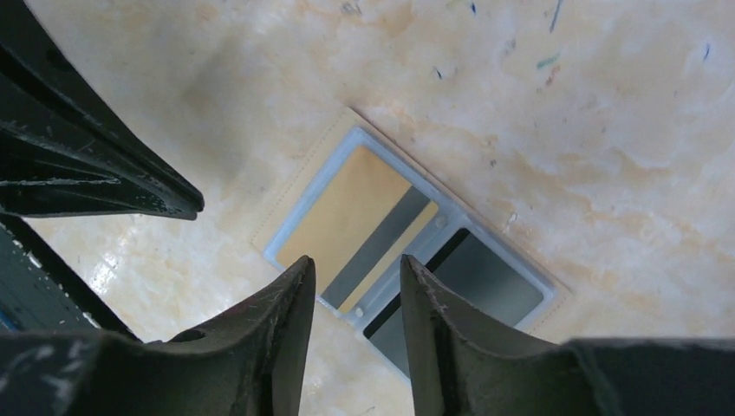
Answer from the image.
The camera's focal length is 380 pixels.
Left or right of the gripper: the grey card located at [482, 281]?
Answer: right
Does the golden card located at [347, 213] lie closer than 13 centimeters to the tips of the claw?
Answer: Yes.
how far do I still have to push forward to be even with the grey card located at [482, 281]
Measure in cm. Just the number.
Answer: 1.5
